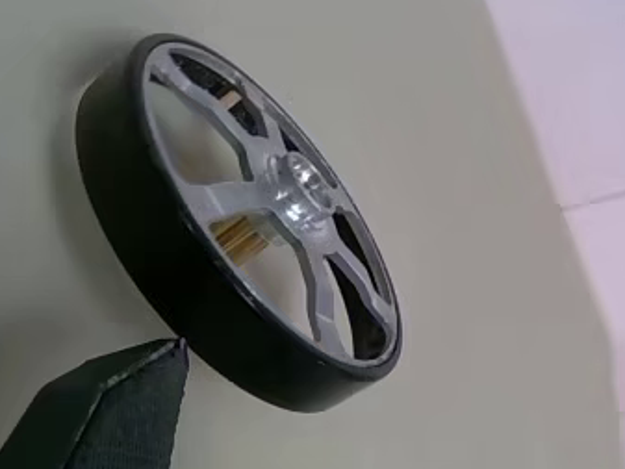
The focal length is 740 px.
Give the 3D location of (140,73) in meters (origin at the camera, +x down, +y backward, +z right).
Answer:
(-0.029, -0.138, -0.031)

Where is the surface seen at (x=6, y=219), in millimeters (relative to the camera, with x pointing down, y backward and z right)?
(-2, -122, -50)

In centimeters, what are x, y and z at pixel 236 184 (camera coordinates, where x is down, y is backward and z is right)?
(-1.0, -15.5, -1.6)

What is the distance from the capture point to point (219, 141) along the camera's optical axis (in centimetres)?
19.6

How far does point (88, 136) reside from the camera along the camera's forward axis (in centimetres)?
13.7

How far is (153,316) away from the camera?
0.473 feet

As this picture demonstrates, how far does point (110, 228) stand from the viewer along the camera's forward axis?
13.4 centimetres

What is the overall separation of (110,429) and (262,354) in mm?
63

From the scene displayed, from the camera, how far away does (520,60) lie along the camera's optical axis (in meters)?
0.692

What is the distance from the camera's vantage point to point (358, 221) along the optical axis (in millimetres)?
198

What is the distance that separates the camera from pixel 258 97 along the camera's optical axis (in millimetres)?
179

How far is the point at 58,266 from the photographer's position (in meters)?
0.128

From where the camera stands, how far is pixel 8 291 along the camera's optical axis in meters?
0.118
